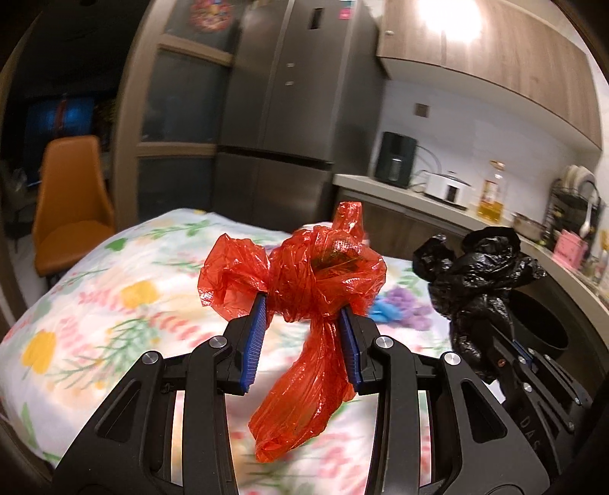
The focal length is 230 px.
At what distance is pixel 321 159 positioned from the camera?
917 mm

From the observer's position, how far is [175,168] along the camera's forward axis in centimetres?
109.9

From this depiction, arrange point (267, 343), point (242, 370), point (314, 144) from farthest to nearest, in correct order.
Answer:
point (314, 144), point (267, 343), point (242, 370)

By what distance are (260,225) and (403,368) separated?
1141 mm

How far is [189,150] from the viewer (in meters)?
1.126

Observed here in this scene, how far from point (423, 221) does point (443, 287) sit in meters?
0.857

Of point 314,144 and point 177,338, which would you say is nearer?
point 177,338

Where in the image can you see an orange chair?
(72,202)

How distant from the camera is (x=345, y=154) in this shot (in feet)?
3.450

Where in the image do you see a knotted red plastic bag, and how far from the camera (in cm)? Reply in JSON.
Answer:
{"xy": [316, 282], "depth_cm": 10.6}

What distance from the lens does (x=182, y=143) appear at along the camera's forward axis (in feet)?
3.512

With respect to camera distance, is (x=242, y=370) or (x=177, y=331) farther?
(x=177, y=331)

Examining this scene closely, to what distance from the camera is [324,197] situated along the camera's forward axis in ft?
3.321

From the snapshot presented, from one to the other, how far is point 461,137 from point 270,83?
1177 mm

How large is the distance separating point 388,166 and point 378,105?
470 millimetres

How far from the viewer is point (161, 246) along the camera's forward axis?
407 mm

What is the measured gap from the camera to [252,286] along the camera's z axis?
0.110 m

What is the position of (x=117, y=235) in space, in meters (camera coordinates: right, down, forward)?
(-0.448, -0.017, 0.432)

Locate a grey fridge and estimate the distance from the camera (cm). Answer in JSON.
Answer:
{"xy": [292, 95], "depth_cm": 89.4}

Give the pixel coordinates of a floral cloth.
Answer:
(96, 289)

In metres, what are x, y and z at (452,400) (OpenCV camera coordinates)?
(0.043, 0.045, 0.044)
